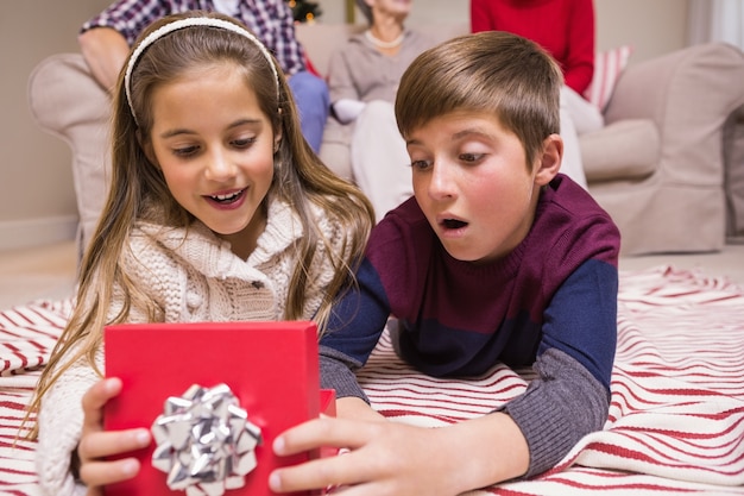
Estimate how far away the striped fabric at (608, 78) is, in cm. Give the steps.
Edges: (628, 46), (597, 108)
Actual span ≈ 27.0 cm
Apparent span = sqrt((628 - 597)^2 + (108 - 46)^2) = 69 px
Focal length ≈ 690 px
Distance = focal length * actual span / apparent span = 690 * 27.0 / 69 = 270.0 cm
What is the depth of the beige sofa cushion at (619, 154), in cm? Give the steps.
Edges: (579, 146), (660, 146)
Actual span ≈ 26.5 cm
Apparent span = 660 - 579 = 81 px
Distance = focal length * actual span / apparent span = 690 * 26.5 / 81 = 225.7 cm
